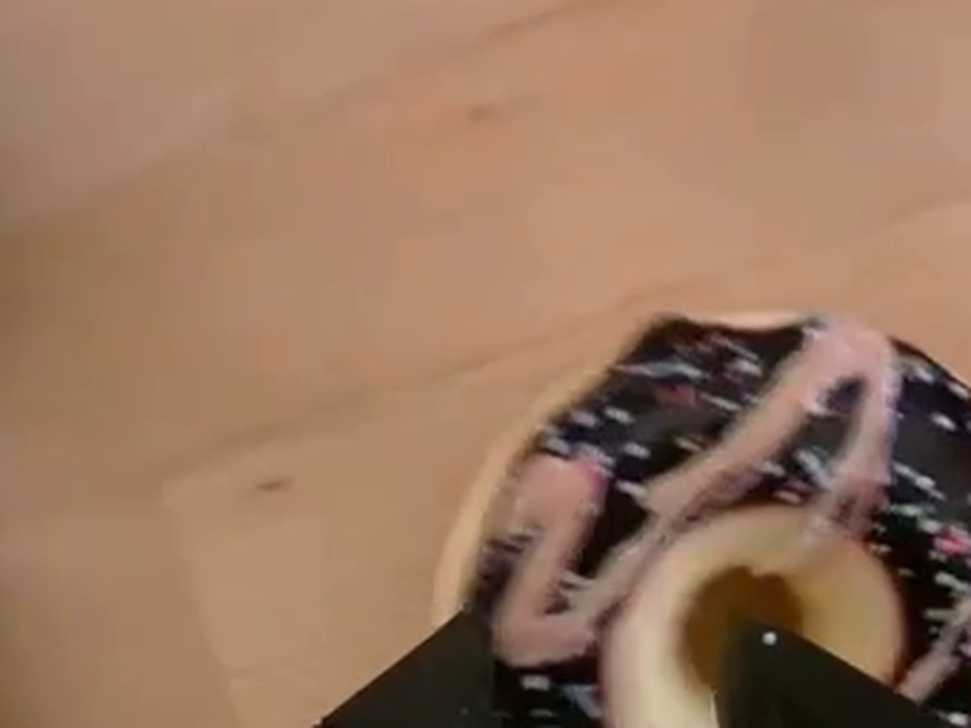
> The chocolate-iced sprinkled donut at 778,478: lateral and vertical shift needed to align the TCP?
Move the gripper 2.4 cm to the right and 1.9 cm up.
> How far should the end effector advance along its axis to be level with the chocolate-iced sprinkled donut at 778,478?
Estimated 0.7 cm.
